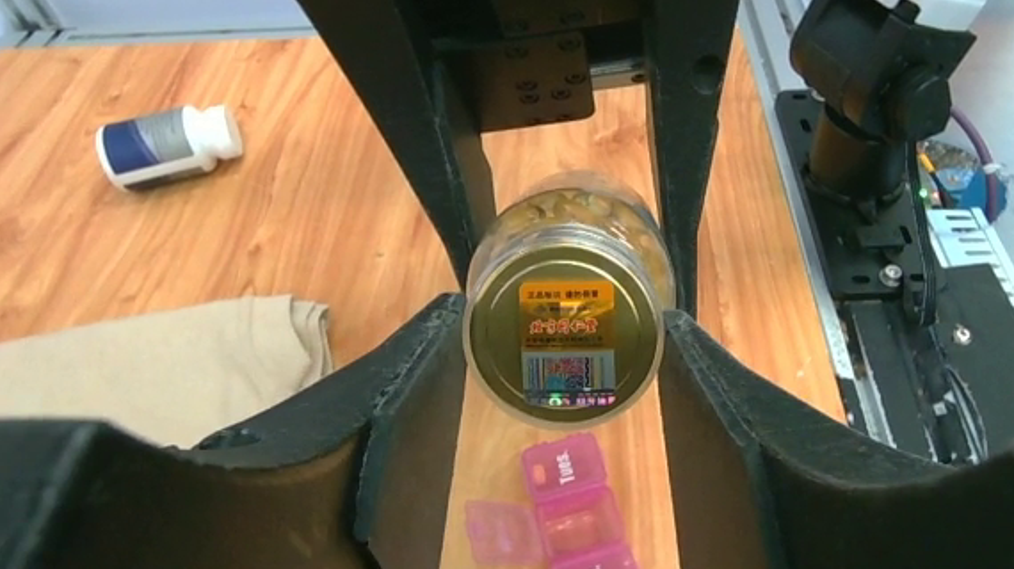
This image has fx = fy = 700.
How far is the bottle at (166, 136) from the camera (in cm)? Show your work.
Actual span ~ 4.8 cm
Edge pixels: (161, 112), (176, 178)
Span in the image = sqrt((176 - 161)**2 + (178 - 112)**2) = 68 px
Distance = focal length * actual span / span in the image = 700 * 4.8 / 68 = 49.4 cm
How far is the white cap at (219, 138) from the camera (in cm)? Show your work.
Actual span ~ 3.8 cm
Edge pixels: (211, 107), (224, 157)
Span in the image = sqrt((224 - 211)**2 + (157 - 107)**2) = 52 px
Distance = focal length * actual span / span in the image = 700 * 3.8 / 52 = 51.2 cm
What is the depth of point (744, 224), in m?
0.471
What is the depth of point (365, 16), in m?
0.151
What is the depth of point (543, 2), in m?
0.173
